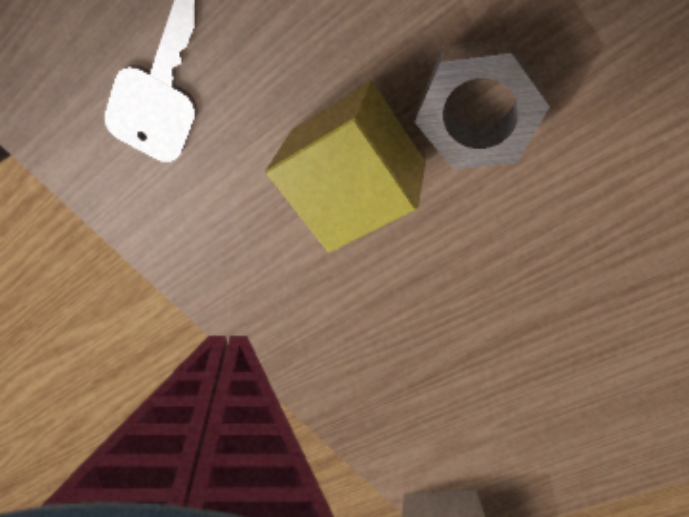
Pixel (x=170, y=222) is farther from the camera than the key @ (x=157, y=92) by 3.3 centimeters.
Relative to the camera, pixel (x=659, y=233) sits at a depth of 19.9 centimeters.
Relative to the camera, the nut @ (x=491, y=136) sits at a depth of 18.1 centimeters.
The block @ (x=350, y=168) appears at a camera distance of 17.0 centimeters.
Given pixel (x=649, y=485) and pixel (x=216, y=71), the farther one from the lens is pixel (x=649, y=485).
